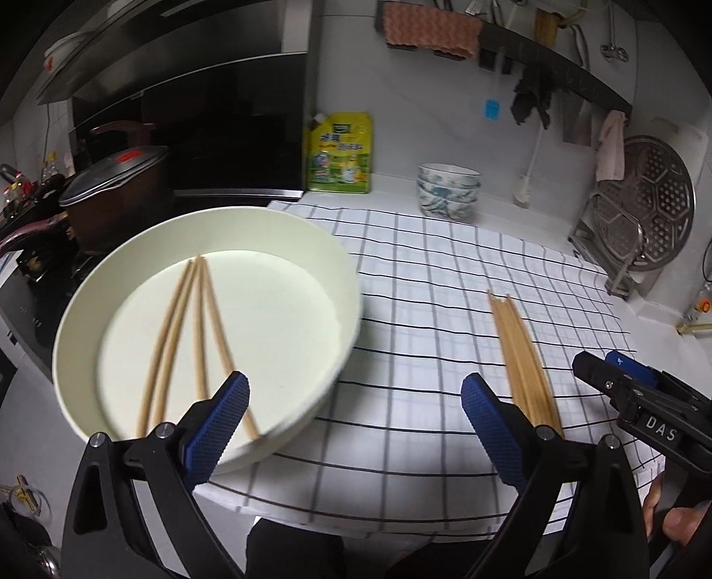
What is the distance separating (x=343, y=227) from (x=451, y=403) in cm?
29.8

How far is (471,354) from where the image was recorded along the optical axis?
26.2 centimetres

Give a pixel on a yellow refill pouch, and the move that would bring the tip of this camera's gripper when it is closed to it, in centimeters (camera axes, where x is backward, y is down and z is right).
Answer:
(341, 154), offset (-36.8, -32.7, -3.0)

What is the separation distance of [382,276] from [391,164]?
12.45 inches

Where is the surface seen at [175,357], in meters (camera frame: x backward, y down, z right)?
(-0.198, 0.052, -0.158)

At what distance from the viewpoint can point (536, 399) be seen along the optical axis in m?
0.22

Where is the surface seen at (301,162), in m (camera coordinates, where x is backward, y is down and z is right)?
(-0.472, -0.261, -0.106)

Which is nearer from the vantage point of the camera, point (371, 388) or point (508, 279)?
point (371, 388)

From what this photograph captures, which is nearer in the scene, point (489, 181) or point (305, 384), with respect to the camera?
point (305, 384)

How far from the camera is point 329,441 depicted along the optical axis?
0.19 meters

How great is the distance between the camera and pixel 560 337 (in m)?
0.29

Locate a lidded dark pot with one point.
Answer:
[111, 192]

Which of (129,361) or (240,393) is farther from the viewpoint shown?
(129,361)

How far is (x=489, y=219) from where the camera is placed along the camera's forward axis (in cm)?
52.8

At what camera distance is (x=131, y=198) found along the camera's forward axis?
9.29 inches

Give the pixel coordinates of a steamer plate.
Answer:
(641,209)

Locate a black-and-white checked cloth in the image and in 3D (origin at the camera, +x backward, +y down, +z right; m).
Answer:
(427, 276), at (-0.349, -0.029, 0.094)

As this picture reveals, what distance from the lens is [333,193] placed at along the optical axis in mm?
528

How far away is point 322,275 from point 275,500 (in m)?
0.21

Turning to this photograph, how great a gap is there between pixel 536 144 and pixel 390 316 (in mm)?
511

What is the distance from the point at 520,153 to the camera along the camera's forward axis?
0.45 meters

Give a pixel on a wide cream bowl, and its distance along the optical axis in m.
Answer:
(338, 276), 0.243 m
